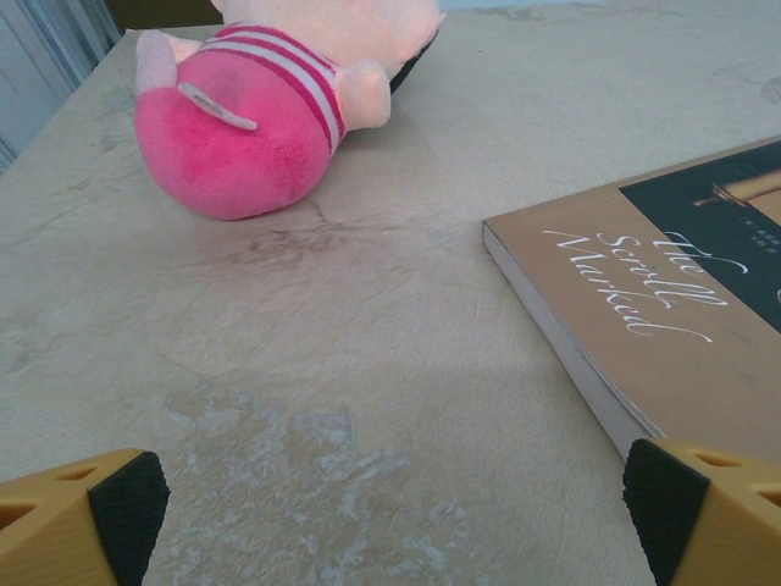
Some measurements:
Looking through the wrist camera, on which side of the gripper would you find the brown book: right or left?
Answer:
right
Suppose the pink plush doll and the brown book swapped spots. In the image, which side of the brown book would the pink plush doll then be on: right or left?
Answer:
right
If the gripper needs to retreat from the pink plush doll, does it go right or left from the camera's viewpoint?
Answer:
right
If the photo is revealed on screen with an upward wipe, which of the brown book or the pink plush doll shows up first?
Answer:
the brown book
